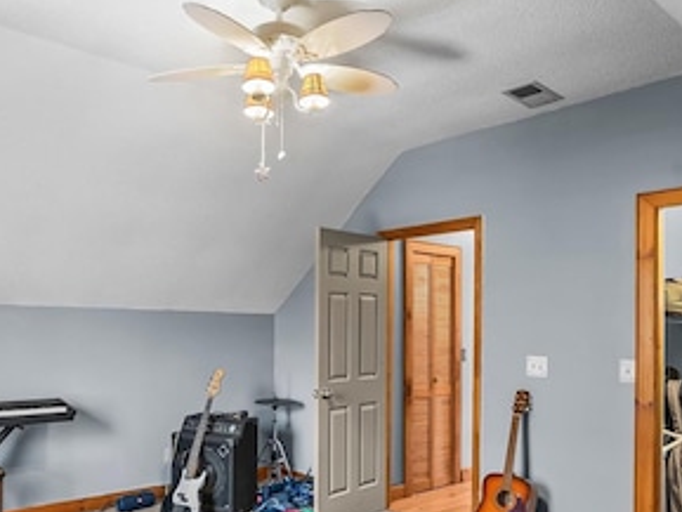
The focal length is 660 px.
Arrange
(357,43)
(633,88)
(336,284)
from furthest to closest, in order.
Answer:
(336,284) > (633,88) > (357,43)

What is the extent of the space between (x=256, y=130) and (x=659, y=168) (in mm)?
2209

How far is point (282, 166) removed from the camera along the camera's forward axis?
14.6ft

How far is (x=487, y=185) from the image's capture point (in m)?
4.32

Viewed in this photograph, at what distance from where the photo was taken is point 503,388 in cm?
407

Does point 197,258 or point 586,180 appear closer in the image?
point 586,180

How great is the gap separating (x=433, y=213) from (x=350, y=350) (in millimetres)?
1084

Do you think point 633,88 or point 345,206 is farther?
point 345,206

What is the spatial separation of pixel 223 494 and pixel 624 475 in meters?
2.48

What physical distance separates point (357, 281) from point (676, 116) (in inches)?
81.6

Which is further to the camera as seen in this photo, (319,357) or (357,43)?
(319,357)

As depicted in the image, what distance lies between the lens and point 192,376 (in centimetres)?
510

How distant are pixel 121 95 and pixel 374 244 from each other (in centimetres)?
203

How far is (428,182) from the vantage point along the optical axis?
4.67 m

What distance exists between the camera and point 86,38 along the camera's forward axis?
9.99ft

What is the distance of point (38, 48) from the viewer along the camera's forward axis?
3075 millimetres

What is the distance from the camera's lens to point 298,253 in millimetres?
5371

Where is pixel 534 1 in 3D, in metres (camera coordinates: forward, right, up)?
(2.73, 0.73, 0.96)

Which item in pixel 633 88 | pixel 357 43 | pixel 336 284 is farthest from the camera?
pixel 336 284

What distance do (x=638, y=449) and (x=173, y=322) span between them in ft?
10.8

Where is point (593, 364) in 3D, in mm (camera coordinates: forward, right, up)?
(3715, 1373, -614)

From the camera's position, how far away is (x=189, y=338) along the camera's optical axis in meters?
5.14

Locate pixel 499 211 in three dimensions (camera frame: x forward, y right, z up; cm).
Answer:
(423, 96, 25)
